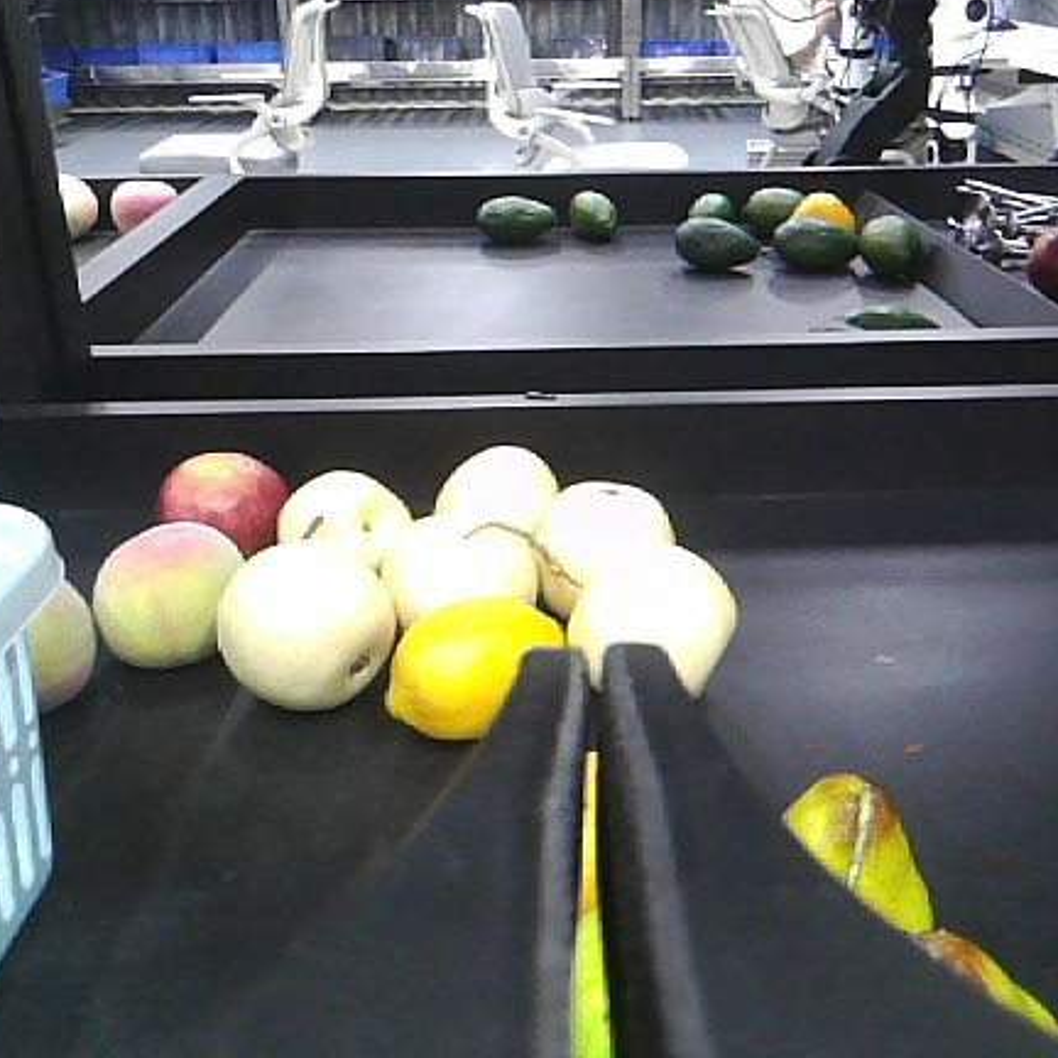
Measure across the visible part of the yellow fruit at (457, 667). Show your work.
Physical size ≈ 7.7 cm
Opposite edges: (409, 724), (516, 599)
Apparent size = sqrt((516 - 409)^2 + (724 - 599)^2) = 165 px
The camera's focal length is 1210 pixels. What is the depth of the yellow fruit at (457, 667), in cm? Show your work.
Depth = focal length * physical size / apparent size = 1210 * 7.7 / 165 = 56.5 cm
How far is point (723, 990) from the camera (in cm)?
6.4
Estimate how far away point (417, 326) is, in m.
1.203
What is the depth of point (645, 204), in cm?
159.5
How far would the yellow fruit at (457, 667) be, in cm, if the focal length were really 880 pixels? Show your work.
Depth = focal length * physical size / apparent size = 880 * 7.7 / 165 = 41.1 cm
